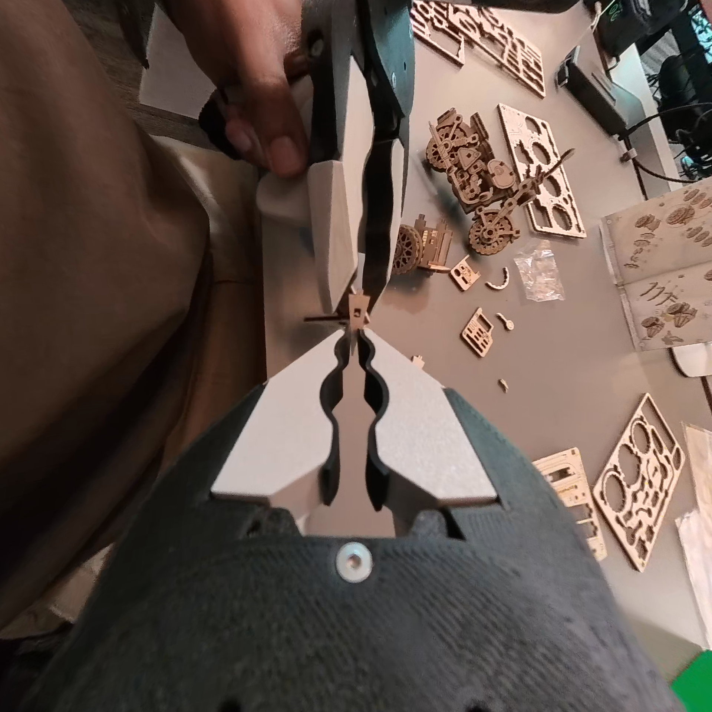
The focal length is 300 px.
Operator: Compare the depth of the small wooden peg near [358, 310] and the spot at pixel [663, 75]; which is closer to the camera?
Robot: In this photo, of the small wooden peg near [358, 310] and the spot at pixel [663, 75], the one closer to the camera is the small wooden peg near [358, 310].
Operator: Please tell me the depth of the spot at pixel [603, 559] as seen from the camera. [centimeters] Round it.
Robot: From where the picture was taken, the spot at pixel [603, 559] is about 26 cm away.
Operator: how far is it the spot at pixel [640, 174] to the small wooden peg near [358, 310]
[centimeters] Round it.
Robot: The distance from the spot at pixel [640, 174] to the small wooden peg near [358, 310] is 62 cm.
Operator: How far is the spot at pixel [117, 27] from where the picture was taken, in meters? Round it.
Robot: In camera coordinates, the spot at pixel [117, 27] has a depth of 0.92 m.
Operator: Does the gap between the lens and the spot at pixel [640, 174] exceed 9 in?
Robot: yes
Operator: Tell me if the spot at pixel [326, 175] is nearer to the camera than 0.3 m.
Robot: yes
